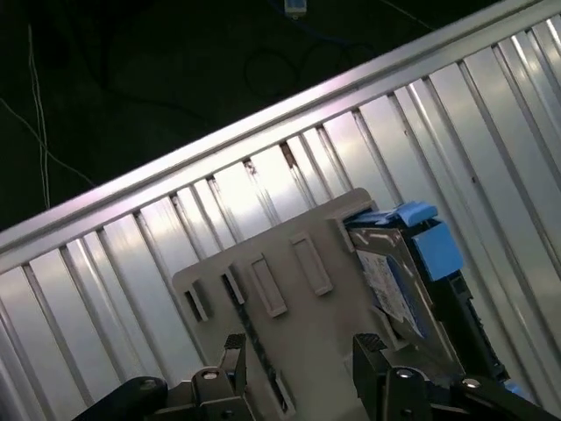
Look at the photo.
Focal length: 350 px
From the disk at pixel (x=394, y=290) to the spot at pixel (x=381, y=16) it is 1.251m.
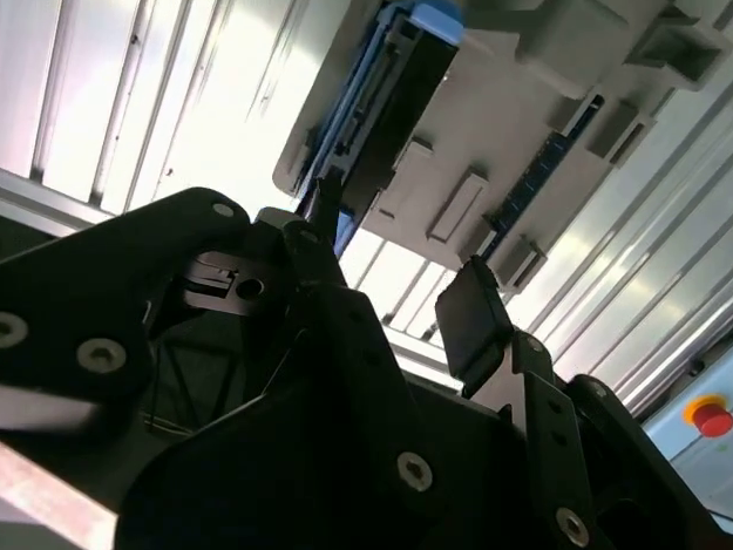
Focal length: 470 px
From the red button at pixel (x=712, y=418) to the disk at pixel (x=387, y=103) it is 0.416m.
